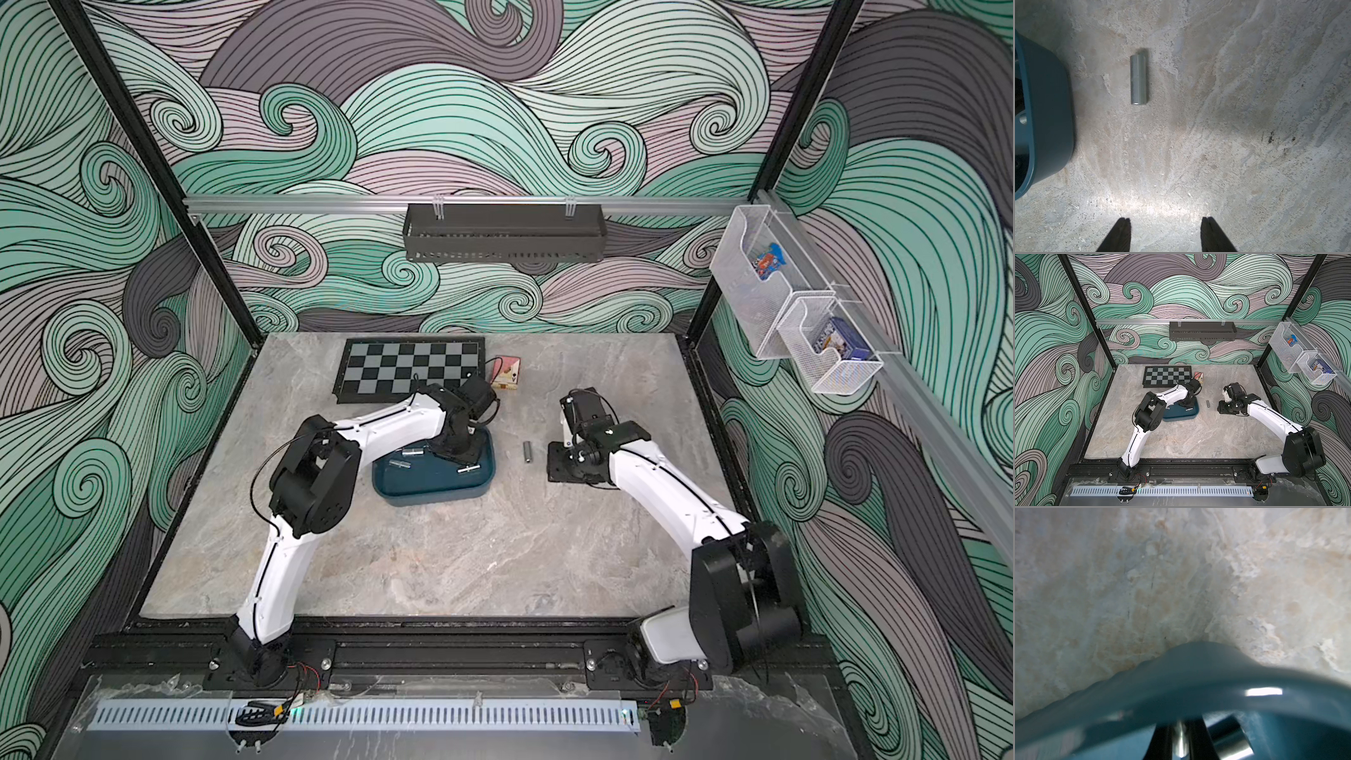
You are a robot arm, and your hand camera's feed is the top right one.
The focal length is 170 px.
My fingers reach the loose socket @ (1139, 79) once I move 0.02 meters left, 0.05 meters up and 0.11 meters forward.
